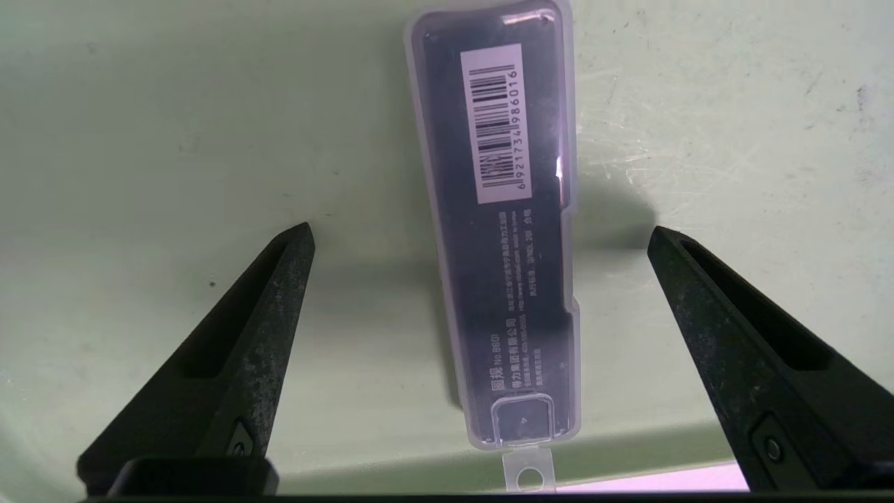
* **the barcode label estimated length:** 0.03 metres
